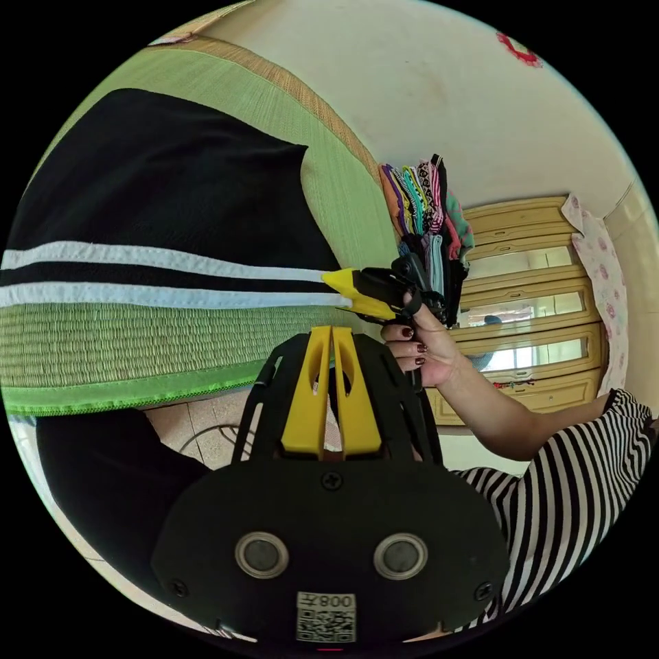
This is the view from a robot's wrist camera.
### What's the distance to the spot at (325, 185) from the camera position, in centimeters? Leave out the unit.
46.3

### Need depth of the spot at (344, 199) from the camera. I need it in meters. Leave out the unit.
0.545

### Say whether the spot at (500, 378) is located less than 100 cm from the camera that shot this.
no

